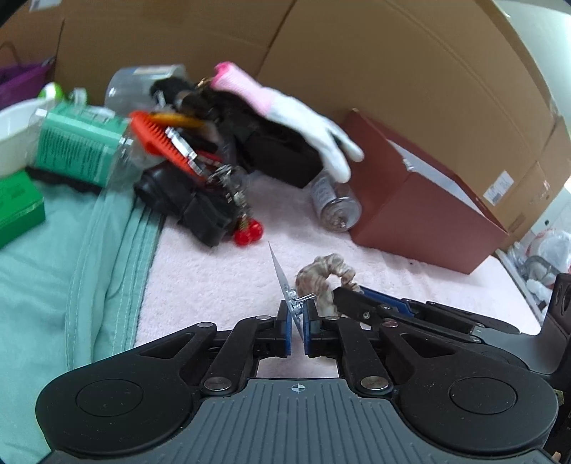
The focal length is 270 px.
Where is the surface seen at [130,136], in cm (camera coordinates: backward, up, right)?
(-17.7, 8.7, -13.6)

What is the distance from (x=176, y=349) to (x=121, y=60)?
15.69 inches

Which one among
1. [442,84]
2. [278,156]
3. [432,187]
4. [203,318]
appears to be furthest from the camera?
[442,84]

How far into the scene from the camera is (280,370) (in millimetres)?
155

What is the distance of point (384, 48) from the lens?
0.300 metres

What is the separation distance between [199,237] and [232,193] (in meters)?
0.044

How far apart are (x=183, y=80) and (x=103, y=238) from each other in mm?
176

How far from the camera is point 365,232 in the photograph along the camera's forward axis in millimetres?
289

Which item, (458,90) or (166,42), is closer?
(166,42)

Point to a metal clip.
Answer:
(285, 285)

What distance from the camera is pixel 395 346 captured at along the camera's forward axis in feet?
0.254

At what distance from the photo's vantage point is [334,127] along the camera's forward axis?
255 millimetres

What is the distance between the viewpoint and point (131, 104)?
22.7cm

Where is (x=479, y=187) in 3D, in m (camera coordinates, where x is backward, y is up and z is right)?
(-0.510, 0.128, 0.433)

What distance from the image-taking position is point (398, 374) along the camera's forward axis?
0.231 ft

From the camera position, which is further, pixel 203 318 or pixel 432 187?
pixel 432 187

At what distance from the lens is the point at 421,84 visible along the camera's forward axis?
1.120 ft

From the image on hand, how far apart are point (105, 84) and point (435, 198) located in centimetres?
47.2
